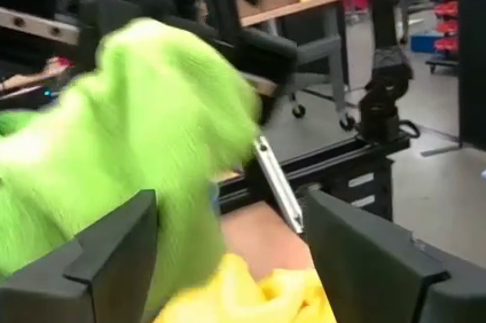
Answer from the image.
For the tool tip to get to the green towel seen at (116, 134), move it 4 cm left, 2 cm up and 2 cm forward.
